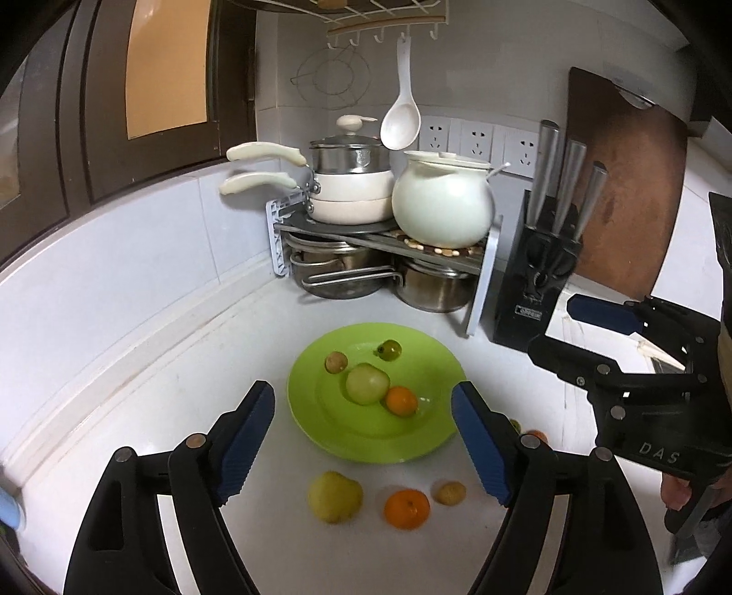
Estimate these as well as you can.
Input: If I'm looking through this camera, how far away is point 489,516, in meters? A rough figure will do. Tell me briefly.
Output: Looks like 0.20m.
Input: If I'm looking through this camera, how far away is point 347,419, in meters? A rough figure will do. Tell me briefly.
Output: Looks like 0.30m.
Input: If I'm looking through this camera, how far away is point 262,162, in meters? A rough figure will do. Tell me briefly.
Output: Looks like 0.45m.
